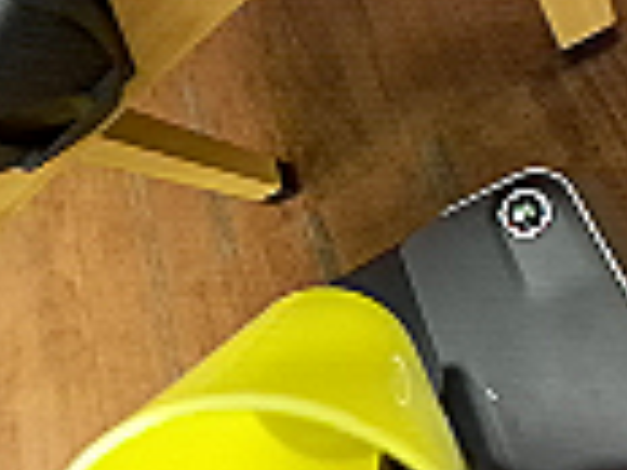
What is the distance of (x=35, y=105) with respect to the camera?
33.0cm

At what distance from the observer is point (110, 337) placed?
165.8 cm

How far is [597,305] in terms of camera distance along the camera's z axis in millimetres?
474

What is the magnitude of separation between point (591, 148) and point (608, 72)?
122mm

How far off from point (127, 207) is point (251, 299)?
68.0cm

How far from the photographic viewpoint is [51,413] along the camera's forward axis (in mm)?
1893

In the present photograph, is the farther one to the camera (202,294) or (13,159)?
(202,294)

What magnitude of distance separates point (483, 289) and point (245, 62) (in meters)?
1.00

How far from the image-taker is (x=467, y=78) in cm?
89.6

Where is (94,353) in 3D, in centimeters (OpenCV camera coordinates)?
(-74.0, 40.6, 171.9)

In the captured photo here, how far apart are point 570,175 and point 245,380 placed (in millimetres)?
542

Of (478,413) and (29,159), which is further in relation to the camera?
(478,413)

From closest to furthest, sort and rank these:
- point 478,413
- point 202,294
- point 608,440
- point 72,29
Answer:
point 72,29
point 608,440
point 478,413
point 202,294

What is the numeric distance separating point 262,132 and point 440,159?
514 mm

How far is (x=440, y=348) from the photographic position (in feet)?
1.91

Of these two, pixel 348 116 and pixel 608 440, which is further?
pixel 348 116

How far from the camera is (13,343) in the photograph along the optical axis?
218.3 cm

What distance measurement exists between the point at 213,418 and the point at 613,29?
86.6 centimetres

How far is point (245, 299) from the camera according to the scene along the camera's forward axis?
4.069ft

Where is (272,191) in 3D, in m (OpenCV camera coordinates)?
(-0.088, -0.097, 1.102)

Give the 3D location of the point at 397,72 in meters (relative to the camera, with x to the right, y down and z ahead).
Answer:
(0.175, -0.336, 1.001)

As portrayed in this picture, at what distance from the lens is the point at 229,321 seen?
127.3 centimetres

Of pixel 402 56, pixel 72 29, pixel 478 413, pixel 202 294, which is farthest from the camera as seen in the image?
pixel 202 294
